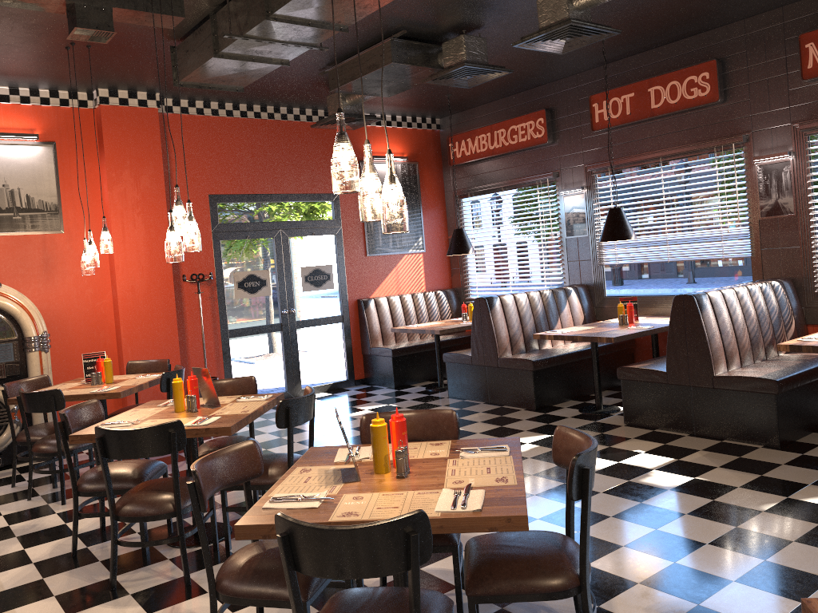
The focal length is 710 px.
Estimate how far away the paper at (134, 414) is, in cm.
446.4
